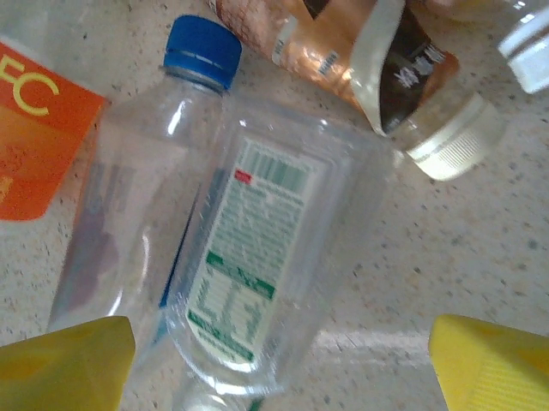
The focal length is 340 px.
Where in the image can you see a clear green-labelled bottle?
(258, 258)

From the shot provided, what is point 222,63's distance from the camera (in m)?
0.136

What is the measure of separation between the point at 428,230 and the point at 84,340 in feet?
0.441

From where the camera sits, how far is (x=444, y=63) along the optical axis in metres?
0.111

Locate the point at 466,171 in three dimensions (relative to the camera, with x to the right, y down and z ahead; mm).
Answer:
(81, -16, 142)

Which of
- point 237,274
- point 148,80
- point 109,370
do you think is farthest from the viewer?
point 148,80

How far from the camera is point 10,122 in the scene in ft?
0.471

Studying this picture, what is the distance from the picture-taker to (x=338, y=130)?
0.094m

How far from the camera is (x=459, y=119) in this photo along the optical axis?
4.45 inches

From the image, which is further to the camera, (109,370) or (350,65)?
(350,65)

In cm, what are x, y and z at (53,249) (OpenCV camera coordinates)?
(-14.0, 2.6, 21.0)

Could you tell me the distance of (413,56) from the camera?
110mm

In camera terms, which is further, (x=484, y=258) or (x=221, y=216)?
(x=484, y=258)

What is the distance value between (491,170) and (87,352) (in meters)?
0.155

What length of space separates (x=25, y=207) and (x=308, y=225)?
0.489ft

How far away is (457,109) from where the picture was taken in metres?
0.113

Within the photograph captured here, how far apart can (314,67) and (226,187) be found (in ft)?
0.180

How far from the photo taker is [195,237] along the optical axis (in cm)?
11.7
